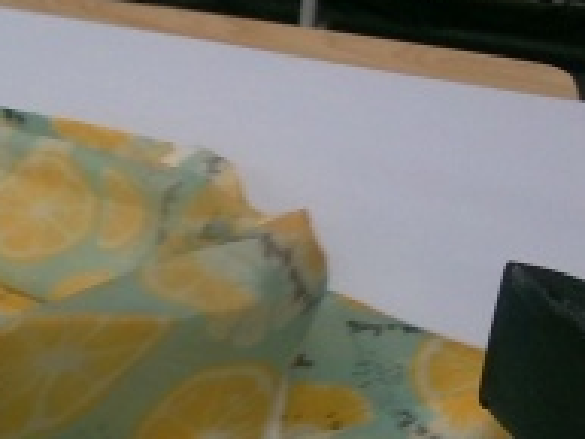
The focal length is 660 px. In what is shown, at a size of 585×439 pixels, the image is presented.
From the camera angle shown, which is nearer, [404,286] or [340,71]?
[404,286]

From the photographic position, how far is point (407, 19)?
193.3cm

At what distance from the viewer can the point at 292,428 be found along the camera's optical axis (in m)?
0.196

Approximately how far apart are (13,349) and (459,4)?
6.749 feet

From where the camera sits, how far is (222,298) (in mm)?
153

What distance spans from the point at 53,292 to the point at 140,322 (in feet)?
0.354

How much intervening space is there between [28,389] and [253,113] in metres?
0.273

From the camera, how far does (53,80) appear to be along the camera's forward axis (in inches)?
15.66

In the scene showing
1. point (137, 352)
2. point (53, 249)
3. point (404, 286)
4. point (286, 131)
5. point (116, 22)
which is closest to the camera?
point (137, 352)

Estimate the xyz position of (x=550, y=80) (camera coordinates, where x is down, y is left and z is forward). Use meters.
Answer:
(-0.090, -0.164, 0.476)

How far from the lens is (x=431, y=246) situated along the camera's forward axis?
0.313 metres

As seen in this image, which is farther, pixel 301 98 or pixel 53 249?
pixel 301 98

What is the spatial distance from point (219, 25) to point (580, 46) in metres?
1.584

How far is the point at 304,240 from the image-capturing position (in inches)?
6.77

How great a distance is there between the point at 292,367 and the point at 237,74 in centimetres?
24.8

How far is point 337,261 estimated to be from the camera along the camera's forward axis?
30.0 cm

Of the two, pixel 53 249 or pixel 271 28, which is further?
pixel 271 28

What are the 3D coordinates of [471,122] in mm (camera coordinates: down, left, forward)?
(-53, -96, 394)

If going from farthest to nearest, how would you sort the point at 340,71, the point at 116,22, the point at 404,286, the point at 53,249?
the point at 116,22 → the point at 340,71 → the point at 404,286 → the point at 53,249

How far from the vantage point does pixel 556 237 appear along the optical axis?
326 millimetres

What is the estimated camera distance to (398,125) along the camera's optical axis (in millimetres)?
388

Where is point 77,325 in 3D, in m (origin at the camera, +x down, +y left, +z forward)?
(0.023, 0.046, 0.135)

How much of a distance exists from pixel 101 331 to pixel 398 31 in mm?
1850
